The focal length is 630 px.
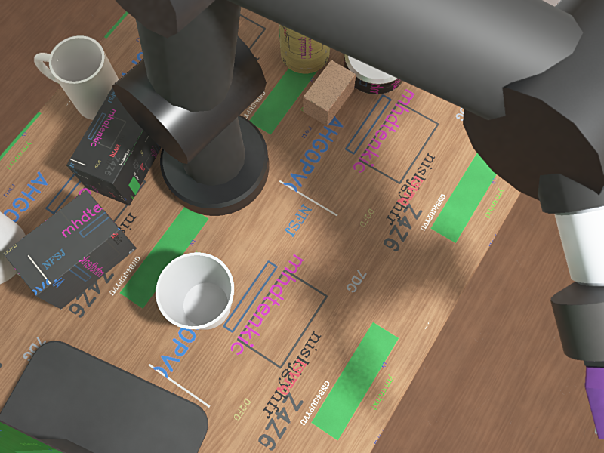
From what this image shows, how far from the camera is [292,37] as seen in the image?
770 mm

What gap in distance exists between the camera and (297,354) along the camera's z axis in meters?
0.727

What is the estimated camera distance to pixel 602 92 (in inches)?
13.91

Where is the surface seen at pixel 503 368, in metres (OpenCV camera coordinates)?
(0.507, 0.357, 1.587)

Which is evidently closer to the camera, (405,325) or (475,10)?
(475,10)

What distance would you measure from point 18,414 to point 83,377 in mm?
79

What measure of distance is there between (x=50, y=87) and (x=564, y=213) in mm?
1759

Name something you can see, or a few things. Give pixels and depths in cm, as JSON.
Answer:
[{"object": "mug", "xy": [79, 66], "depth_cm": 81.0}, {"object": "cup", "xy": [195, 291], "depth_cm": 74.8}, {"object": "box", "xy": [114, 153], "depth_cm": 73.1}]

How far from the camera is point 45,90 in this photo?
72.98 inches

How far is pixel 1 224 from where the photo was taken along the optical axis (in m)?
0.706

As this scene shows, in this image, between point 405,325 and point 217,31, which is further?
point 405,325

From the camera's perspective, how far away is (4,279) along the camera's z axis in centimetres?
75.2

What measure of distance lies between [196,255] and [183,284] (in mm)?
60

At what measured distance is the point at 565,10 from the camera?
0.393 meters

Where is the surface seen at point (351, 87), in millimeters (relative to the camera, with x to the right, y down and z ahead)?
(64, -181, 818)

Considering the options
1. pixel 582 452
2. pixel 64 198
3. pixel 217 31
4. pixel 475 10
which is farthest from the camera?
pixel 582 452

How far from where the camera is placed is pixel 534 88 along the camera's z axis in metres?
0.358

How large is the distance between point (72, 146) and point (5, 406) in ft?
1.072
